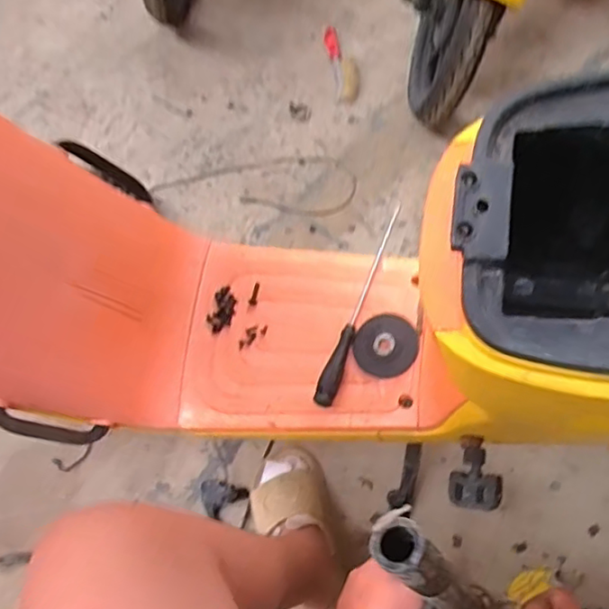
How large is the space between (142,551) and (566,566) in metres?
0.640

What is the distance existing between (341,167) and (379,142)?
101 millimetres

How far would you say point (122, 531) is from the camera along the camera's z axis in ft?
1.578

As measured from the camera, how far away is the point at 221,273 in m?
0.905

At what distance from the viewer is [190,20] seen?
5.814 feet

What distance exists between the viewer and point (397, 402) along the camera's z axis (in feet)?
2.497

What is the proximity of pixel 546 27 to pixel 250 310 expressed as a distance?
3.702 feet

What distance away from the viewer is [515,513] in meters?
0.878

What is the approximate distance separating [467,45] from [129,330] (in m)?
0.758

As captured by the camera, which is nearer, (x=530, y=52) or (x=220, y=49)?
(x=530, y=52)

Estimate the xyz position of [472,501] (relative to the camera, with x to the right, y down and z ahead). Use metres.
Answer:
(0.240, 0.284, 0.801)

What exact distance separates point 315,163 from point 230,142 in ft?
0.669

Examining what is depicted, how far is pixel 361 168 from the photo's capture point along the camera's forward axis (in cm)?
136.5

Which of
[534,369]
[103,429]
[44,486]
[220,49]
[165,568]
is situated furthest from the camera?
[220,49]

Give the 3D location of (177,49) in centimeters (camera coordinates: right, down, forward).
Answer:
(-27.6, -59.3, 169.0)

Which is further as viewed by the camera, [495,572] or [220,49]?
[220,49]

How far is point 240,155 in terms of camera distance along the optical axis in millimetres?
1459

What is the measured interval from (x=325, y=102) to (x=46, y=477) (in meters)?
0.992

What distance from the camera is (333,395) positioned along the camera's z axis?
2.492 feet

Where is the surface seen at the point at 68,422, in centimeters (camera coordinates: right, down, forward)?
(-26.6, 14.7, 76.7)

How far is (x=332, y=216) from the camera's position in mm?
1322

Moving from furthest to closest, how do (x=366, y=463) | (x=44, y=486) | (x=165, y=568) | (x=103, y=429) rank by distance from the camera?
(x=44, y=486) → (x=366, y=463) → (x=103, y=429) → (x=165, y=568)

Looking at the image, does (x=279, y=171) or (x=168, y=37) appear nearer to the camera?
(x=279, y=171)
